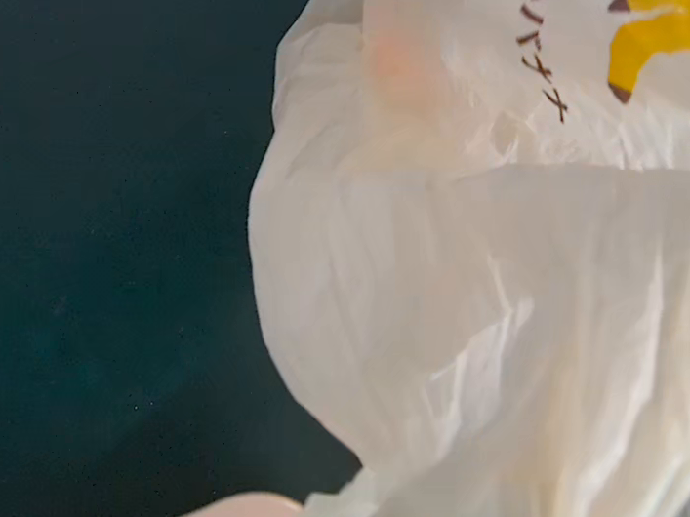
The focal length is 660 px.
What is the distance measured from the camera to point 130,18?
369 mm

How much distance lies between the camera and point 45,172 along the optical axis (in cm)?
34.9

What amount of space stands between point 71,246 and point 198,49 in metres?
0.114

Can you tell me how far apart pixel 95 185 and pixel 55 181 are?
0.017 meters

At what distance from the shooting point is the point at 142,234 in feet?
1.145

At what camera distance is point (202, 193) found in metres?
0.356

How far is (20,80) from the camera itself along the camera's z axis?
355mm

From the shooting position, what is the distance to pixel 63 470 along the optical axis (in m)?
0.325

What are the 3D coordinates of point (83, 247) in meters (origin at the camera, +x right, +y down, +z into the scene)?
(-0.119, -0.008, 0.344)

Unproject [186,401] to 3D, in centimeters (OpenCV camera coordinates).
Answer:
(-6.9, 6.0, 33.7)

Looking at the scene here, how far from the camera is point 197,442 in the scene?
334mm

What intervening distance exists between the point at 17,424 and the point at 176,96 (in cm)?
15.9

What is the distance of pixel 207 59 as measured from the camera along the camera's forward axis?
37.1 cm

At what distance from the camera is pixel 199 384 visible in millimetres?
339

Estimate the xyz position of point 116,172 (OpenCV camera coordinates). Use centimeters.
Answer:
(-10.9, -4.3, 35.3)
